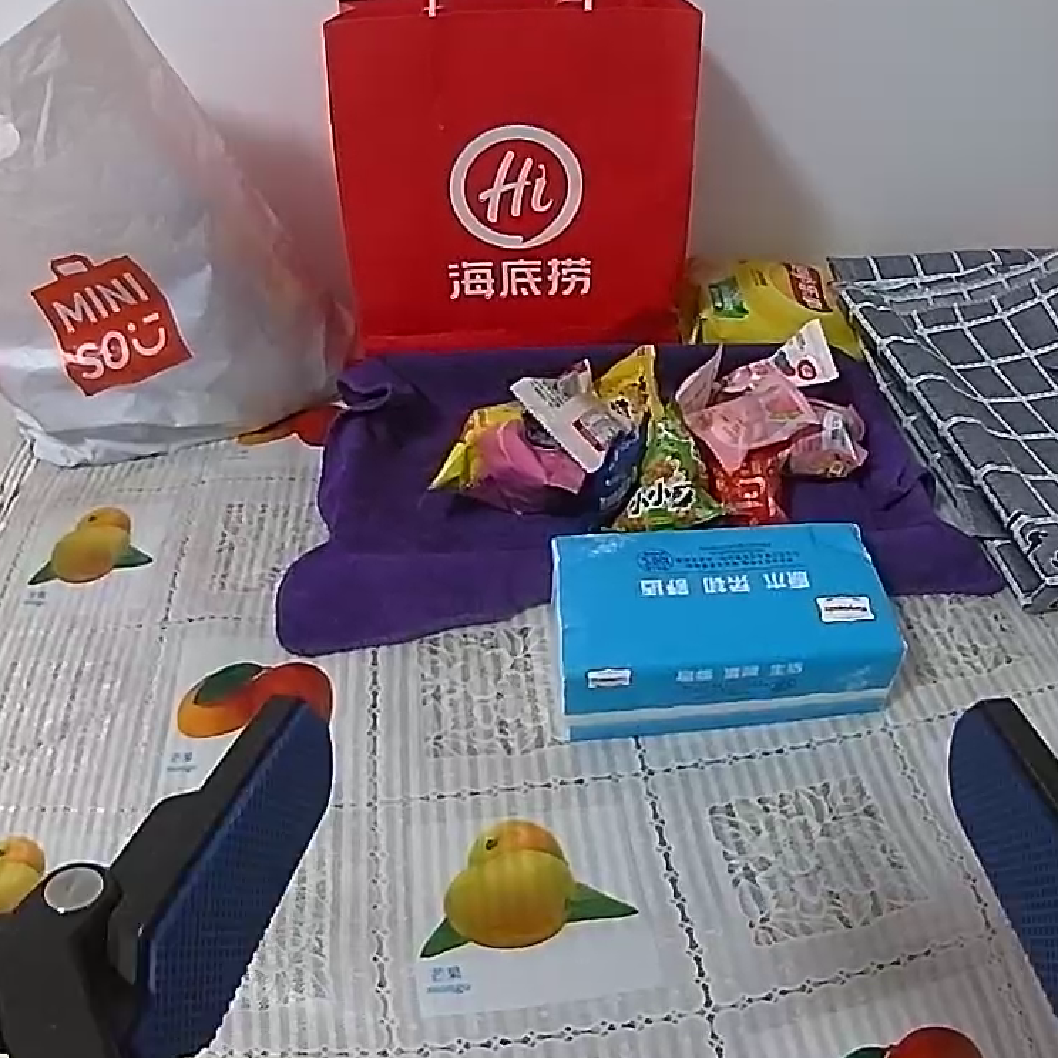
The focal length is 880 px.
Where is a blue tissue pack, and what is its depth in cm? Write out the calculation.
Position in the image: (725, 644)
Endpoints: (560, 638), (894, 616)
Apparent size = √((894 − 560)² + (638 − 616)²) = 335 px
Physical size ≈ 15.2 cm
Distance from the camera = focal length × physical size / apparent size = 880 × 15.2 / 335 = 39.9 cm
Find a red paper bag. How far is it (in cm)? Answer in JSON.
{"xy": [516, 167], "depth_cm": 52.1}
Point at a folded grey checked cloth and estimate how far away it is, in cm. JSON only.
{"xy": [1057, 409], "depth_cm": 59.2}
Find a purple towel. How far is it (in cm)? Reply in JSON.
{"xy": [373, 551], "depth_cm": 43.4}
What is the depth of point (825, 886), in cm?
33.4
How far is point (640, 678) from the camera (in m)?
0.365
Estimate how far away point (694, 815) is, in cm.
36.5
